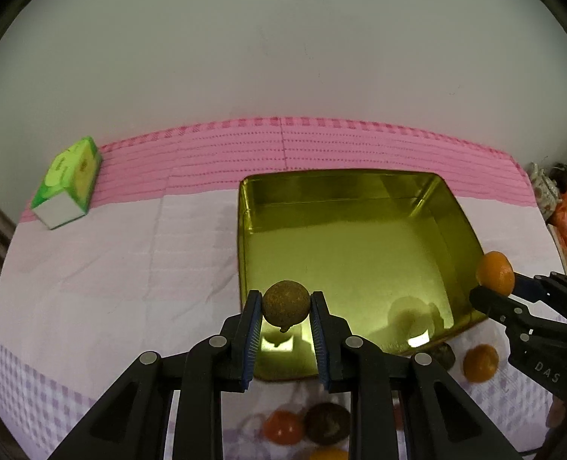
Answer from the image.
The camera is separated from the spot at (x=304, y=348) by 7.0 inches.
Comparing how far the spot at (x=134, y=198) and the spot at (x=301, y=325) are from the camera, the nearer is the spot at (x=301, y=325).
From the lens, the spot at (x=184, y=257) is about 8.7 inches away.
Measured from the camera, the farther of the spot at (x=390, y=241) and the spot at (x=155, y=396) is the spot at (x=390, y=241).
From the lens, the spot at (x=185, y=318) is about 7.3 inches away.
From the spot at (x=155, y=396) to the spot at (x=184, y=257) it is 7.3 inches.
